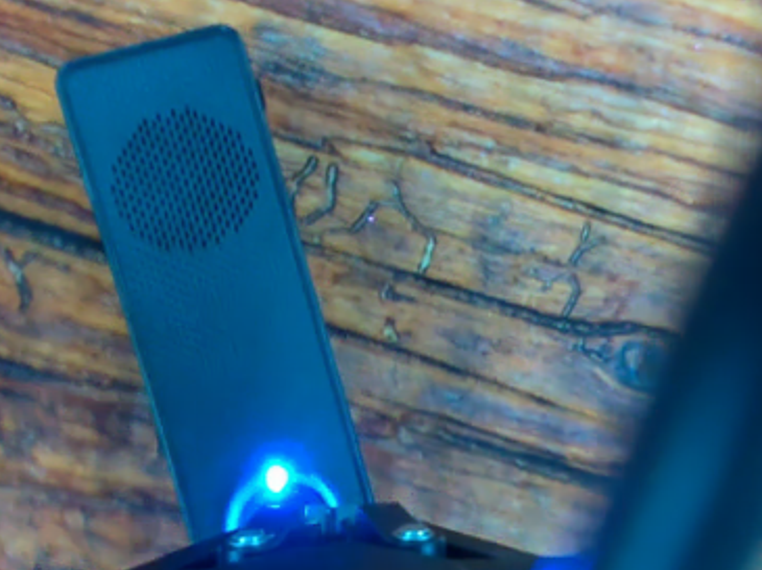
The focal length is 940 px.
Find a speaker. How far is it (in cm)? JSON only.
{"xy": [159, 99], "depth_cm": 29.1}
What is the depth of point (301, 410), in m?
0.298
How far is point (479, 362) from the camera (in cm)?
35.6
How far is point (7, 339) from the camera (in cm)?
35.1
